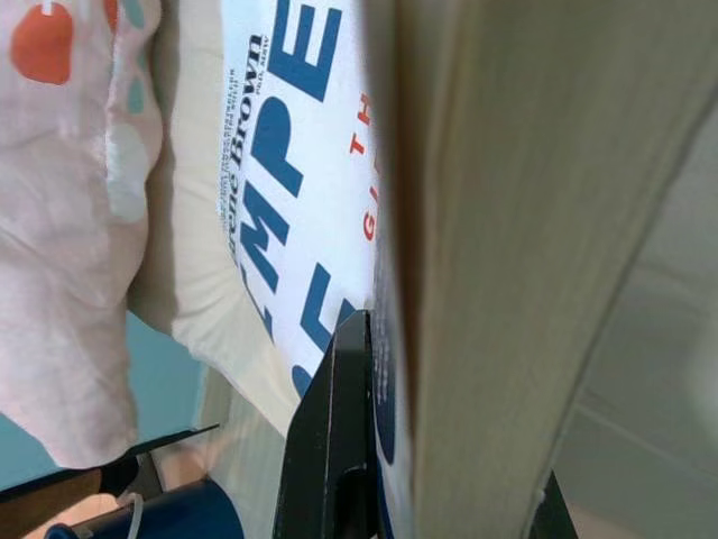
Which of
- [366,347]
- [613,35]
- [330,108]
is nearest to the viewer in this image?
[613,35]

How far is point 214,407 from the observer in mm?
1013

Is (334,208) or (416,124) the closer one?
(416,124)

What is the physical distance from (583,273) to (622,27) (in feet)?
0.076

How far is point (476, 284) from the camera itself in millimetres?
45

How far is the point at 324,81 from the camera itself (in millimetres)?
115

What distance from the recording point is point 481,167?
44 millimetres

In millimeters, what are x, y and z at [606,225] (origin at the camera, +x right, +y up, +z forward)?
(24, 4, 44)

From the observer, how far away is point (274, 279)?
142 millimetres

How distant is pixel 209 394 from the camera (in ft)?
3.360

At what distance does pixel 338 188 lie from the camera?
0.114 metres

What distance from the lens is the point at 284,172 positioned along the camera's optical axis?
13.4cm

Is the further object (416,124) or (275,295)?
(275,295)

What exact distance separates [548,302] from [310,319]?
91mm

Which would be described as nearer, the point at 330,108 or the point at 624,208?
the point at 624,208

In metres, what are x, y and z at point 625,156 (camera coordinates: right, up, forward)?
(0.026, 0.010, 0.044)

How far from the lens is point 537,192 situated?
4.3 cm

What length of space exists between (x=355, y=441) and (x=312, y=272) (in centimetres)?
6.5

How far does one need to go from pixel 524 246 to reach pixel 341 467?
0.041 meters

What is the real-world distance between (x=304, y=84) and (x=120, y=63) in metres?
0.190

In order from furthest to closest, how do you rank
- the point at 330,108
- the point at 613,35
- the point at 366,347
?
the point at 330,108 → the point at 366,347 → the point at 613,35

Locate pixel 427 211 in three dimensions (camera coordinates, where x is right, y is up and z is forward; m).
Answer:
(0.007, 0.005, 0.048)

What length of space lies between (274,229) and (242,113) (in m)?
0.042
